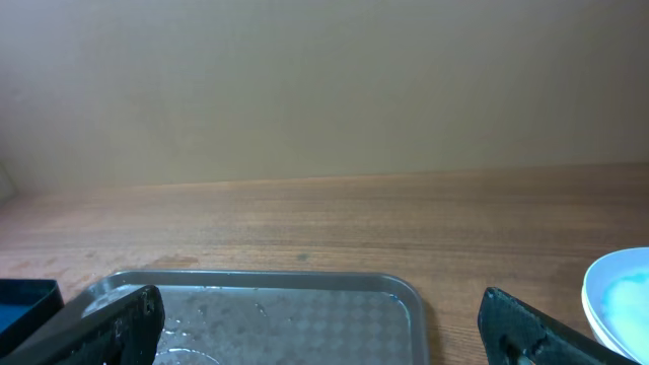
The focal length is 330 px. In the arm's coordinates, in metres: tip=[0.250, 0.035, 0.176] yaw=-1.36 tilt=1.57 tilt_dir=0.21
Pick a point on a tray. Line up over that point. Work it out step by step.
Tray: at (303, 279)
Spot straight below the gripper: below the picture
Offset right in the picture ≈ -0.047 m
Offset up in the picture ≈ 0.221 m
Picture right, in the arm's axes = (cos(yaw), sin(yaw)) = (cos(-1.36), sin(-1.36)) = (0.209, -0.978)
Picture up, in the arm's axes = (-sin(yaw), cos(yaw)) = (0.978, 0.209)
Move = offset right × picture right + offset up × picture up = -0.047 × (0.209, -0.978) + 0.221 × (0.978, 0.209) = (0.206, 0.092) m
New position = tip + move = (0.250, 0.035) + (0.206, 0.092) = (0.456, 0.127) m
Length of the move = √(0.206² + 0.092²) = 0.226 m
Lined up to begin with (within 0.02 m)? 0.226 ≥ 0.02, so no
